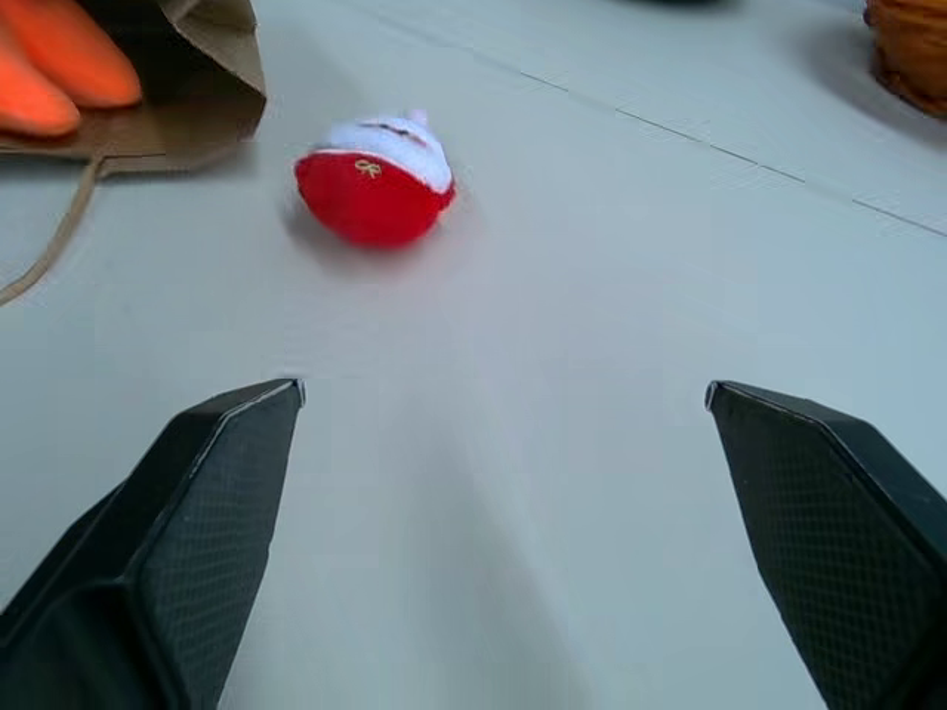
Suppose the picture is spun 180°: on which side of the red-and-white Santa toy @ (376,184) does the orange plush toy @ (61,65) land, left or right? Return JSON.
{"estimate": "right"}
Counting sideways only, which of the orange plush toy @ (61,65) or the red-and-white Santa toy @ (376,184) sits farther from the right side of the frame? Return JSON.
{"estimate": "the orange plush toy"}
